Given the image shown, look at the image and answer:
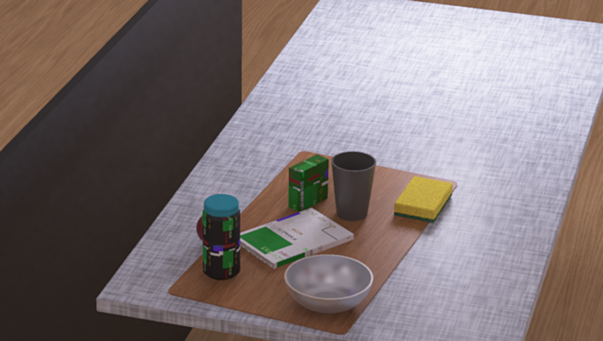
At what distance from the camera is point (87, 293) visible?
11.461ft

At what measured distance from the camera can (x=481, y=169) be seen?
3360 millimetres

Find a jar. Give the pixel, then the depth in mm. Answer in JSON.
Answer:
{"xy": [221, 236], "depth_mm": 2932}

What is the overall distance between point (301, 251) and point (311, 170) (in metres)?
0.187

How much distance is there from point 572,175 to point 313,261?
63.4cm

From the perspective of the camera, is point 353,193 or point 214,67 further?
point 214,67

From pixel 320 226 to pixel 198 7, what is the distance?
0.952 m

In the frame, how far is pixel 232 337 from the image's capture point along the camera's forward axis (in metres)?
4.194

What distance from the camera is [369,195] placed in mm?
3156

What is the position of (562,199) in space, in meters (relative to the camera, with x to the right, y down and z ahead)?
(0.473, 0.052, 3.260)

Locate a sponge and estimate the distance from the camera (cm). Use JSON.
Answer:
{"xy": [423, 199], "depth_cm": 319.0}

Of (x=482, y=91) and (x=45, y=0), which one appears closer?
(x=482, y=91)

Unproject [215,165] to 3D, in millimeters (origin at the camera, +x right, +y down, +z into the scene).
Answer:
(-160, -10, 3356)

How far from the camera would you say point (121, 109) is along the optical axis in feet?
11.587

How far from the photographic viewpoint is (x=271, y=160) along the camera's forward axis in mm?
3376

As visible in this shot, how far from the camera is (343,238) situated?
3091 millimetres

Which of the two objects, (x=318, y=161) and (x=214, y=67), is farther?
(x=214, y=67)

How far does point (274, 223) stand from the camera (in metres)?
3.132

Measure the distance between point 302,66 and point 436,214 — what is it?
709mm
